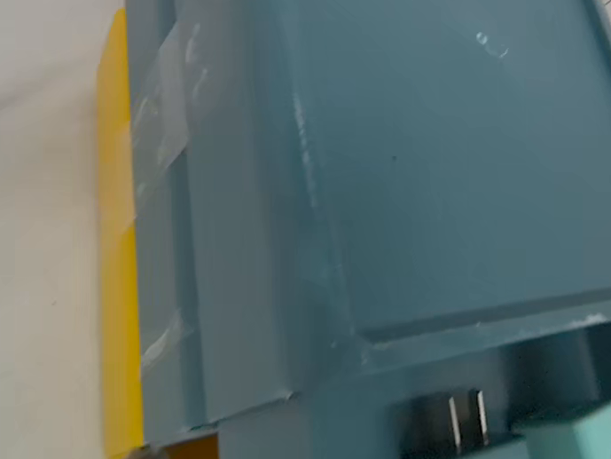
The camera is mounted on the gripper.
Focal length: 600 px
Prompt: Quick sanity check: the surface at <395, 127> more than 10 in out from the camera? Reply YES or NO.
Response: NO

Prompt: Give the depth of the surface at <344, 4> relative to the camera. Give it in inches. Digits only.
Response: 7.1

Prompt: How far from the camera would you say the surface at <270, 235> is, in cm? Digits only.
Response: 15.0

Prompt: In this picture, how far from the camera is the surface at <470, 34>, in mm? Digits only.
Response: 206

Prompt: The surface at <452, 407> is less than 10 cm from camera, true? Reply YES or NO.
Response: NO

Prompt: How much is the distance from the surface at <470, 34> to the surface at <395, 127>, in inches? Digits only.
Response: 2.3

